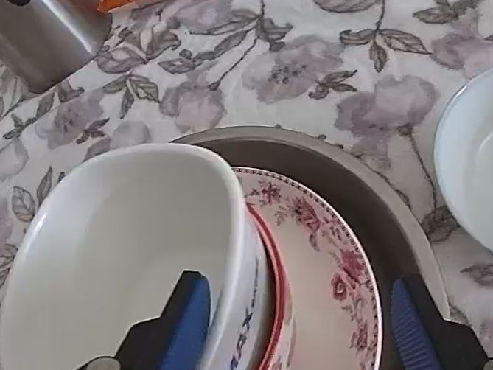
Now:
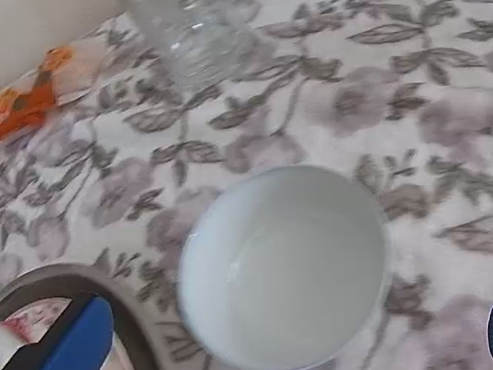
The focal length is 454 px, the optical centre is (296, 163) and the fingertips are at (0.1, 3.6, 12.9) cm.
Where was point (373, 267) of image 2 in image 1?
out of view
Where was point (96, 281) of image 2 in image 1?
[305, 148]
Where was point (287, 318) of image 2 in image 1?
out of view
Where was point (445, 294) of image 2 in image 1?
out of view
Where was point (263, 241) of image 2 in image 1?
out of view
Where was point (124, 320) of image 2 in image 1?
[353, 194]
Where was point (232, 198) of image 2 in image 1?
[487, 79]
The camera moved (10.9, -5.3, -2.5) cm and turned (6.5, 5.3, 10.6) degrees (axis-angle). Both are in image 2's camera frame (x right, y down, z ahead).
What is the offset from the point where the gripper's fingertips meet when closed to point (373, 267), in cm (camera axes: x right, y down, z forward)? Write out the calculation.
Same point in image 1: out of view, so can't triangulate
Depth by eye ≈ 22.0 cm
Right of the camera ≈ 3.9 cm
Down from the camera ≈ 5.2 cm
From the fingertips = (right, down, depth) − fingertips = (3.9, 5.2, 22.0) − (0.1, 3.6, 12.9) = (3.8, 1.6, 9.1) cm
Would closing now pinch that exact spot? no
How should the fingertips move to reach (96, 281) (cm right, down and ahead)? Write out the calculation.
Same point in image 1: (305, 148)
Lens distortion: too large to triangulate
Depth by eye ≈ 25.3 cm
Right of the camera ≈ -12.3 cm
Down from the camera ≈ 7.3 cm
From the fingertips = (right, down, depth) − fingertips = (-12.3, 7.3, 25.3) − (0.1, 3.6, 12.9) = (-12.4, 3.7, 12.4) cm
Would closing now pinch that exact spot? no
